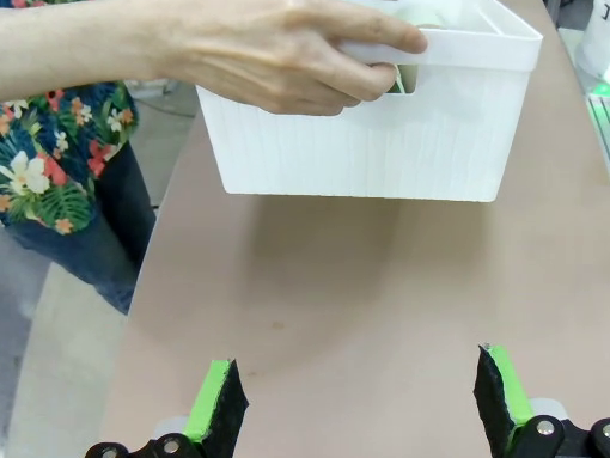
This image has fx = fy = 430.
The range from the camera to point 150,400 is 0.44 m.
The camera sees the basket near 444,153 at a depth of 0.33 m.
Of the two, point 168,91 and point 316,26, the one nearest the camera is point 316,26.
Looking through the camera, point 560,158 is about 0.50 m away.
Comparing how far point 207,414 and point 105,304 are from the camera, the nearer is point 207,414.
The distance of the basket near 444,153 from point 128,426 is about 0.43 m.
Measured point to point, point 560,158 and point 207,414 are 0.56 m apart.
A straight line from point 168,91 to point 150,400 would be 2.11 m long.
